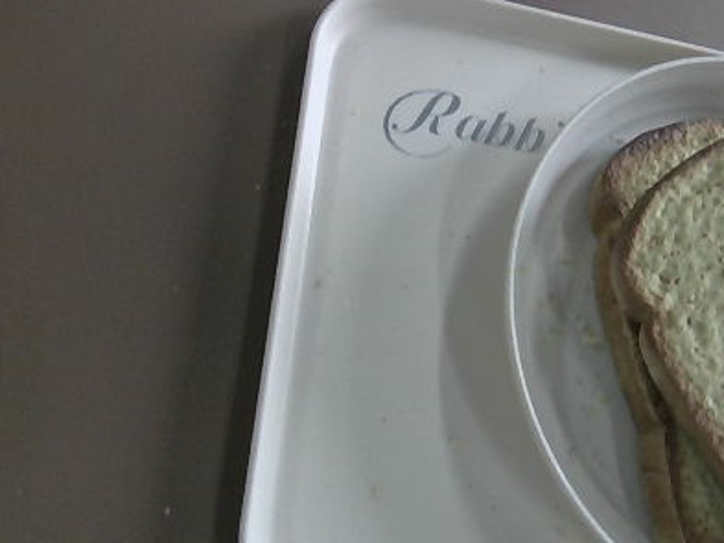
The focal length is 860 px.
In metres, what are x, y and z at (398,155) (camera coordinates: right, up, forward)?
(0.012, 0.039, 0.289)

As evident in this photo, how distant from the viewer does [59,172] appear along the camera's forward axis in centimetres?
26.6

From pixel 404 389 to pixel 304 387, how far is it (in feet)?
0.10

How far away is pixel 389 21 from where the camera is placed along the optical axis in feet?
0.98

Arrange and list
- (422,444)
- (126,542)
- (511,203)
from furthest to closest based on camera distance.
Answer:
(511,203), (422,444), (126,542)

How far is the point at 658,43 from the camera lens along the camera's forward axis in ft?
1.03

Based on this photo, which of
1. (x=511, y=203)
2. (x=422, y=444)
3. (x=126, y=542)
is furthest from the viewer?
(x=511, y=203)

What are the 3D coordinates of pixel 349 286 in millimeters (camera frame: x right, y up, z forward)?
(-4, -5, 273)

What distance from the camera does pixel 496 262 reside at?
11.24 inches

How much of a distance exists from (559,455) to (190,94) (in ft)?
0.54

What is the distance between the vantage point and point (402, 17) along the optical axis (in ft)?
0.98

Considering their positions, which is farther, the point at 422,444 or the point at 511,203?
the point at 511,203

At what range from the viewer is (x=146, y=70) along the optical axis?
280mm

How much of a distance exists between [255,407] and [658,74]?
0.631ft

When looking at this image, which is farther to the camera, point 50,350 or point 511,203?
point 511,203

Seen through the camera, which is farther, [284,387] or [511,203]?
[511,203]

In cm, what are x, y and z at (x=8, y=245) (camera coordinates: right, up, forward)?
(-10.1, 0.8, 25.8)

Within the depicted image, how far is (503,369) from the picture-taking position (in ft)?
0.91

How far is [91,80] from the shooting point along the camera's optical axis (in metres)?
0.28

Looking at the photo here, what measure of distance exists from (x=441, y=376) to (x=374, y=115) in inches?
3.58

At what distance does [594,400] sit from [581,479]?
26mm

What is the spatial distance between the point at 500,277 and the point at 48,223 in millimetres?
141

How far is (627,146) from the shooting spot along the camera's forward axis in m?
0.29
